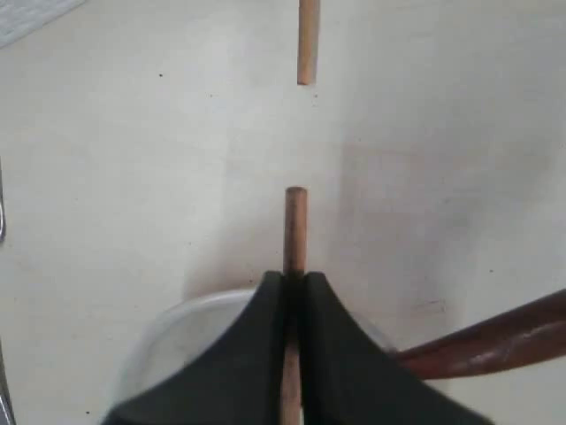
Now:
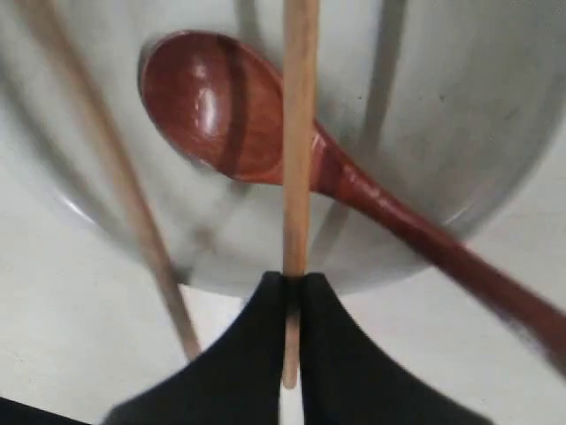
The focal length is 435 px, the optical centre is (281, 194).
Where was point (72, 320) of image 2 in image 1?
out of view
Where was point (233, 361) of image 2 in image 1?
on the gripper
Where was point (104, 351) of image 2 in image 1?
out of view
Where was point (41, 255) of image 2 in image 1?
out of view
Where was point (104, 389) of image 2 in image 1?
out of view
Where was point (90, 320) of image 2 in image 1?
out of view
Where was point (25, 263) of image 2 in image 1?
out of view
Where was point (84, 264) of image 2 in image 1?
out of view
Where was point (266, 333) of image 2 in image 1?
on the gripper
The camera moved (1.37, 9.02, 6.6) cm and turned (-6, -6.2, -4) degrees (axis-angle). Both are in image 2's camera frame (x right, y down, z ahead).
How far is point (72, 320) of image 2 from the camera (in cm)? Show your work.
In image 1: out of view, so can't triangulate
Depth: about 21.5 cm
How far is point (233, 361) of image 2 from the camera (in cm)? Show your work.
In image 1: it moves with the camera, so can't triangulate
Depth: about 7.2 cm
